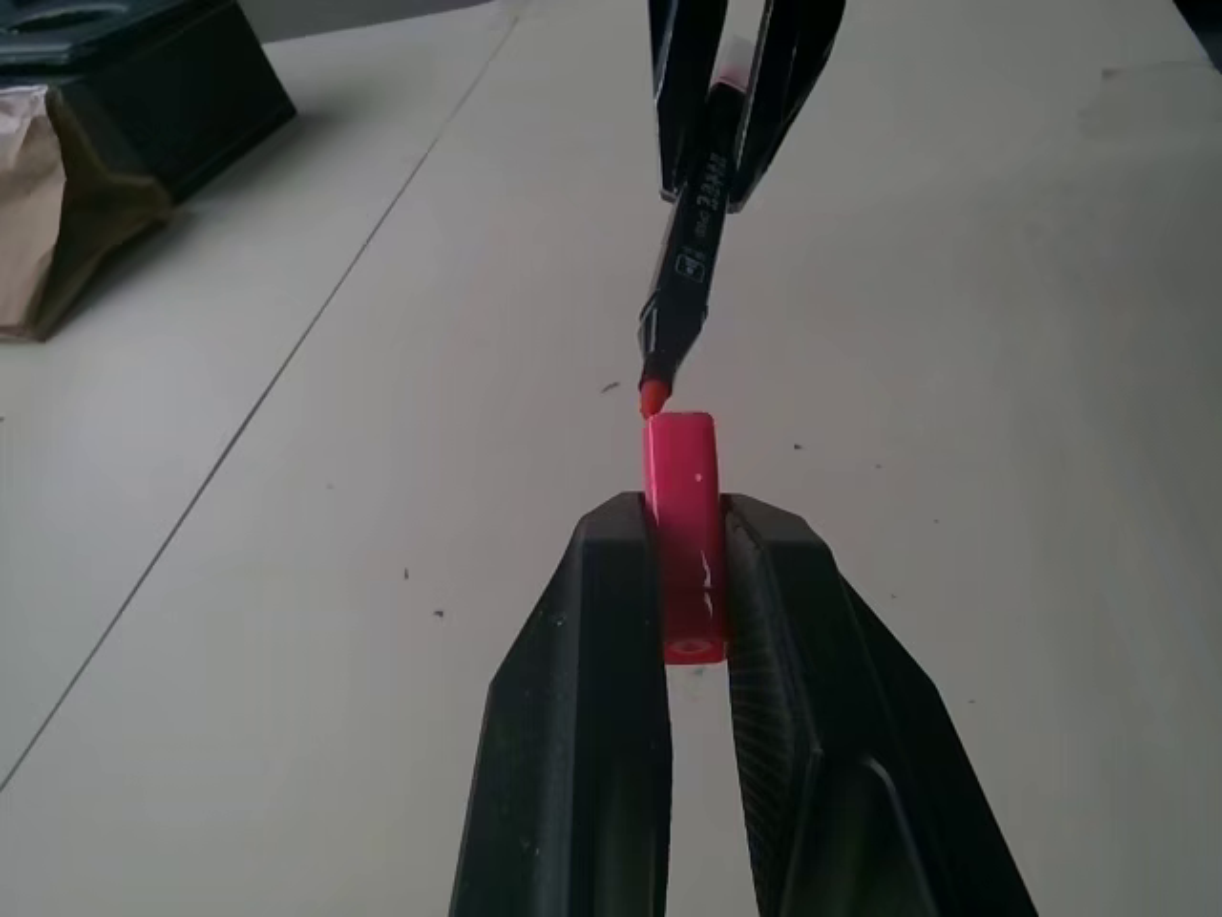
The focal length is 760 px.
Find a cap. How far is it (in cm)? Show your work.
Pixel: (682, 516)
Edges: (676, 414), (695, 663)
Size in the image = sqrt((695 - 676)**2 + (663 - 414)**2) = 250 px
Real size ~ 3.2 cm
Distance = focal length * real size / size in the image = 760 * 3.2 / 250 = 9.7 cm
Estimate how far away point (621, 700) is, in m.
0.062
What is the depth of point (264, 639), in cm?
21.2
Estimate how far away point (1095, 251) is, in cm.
25.1
